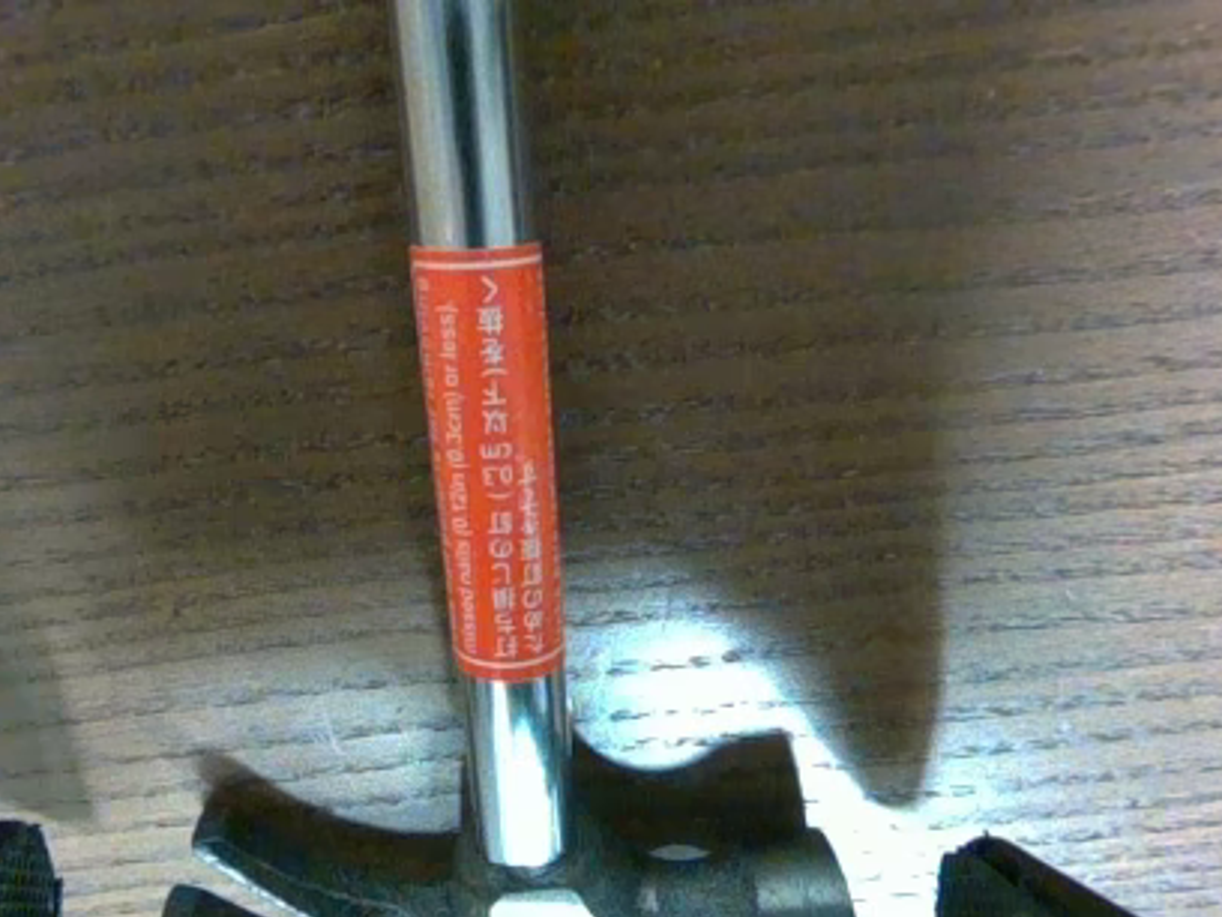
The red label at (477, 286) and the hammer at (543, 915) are 57 mm apart.
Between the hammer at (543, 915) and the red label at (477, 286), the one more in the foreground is the red label.
